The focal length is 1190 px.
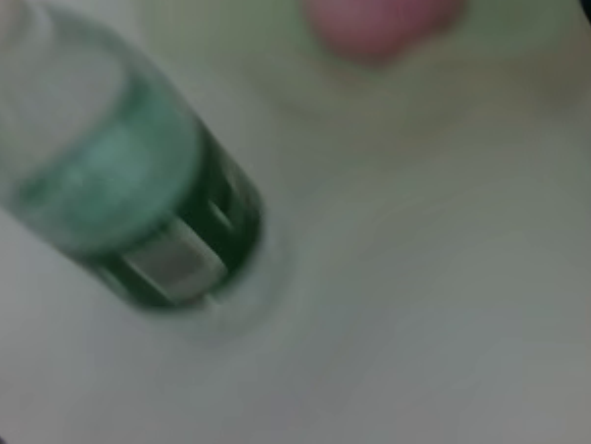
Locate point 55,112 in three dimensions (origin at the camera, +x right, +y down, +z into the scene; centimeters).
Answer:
(-6.3, -2.9, 32.5)

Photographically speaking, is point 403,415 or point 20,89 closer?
point 20,89

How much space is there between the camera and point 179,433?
396mm

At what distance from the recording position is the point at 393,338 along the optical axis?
0.384 meters

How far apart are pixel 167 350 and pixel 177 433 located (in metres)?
0.030

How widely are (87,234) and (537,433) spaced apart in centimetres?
14.5

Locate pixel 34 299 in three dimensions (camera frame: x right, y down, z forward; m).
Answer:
(-0.093, 0.027, 0.442)

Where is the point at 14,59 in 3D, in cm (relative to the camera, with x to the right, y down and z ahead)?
(-7.2, -4.2, 31.4)

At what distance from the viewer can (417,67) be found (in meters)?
0.432

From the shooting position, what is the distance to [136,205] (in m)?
0.353

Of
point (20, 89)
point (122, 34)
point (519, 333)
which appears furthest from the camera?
point (122, 34)

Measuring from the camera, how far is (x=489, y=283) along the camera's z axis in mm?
381

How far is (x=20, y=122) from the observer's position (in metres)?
0.324

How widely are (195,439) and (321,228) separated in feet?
0.266

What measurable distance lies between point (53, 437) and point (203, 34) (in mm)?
165

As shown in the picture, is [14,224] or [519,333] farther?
[14,224]

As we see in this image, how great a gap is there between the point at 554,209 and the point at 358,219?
68mm

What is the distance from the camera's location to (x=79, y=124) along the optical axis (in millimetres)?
329

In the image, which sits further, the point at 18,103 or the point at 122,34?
the point at 122,34

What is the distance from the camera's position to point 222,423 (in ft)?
1.286

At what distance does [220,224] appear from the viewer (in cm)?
38.5

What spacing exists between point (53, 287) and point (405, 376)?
0.139m

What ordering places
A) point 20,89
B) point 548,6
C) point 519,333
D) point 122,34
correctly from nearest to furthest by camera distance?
point 20,89, point 519,333, point 548,6, point 122,34
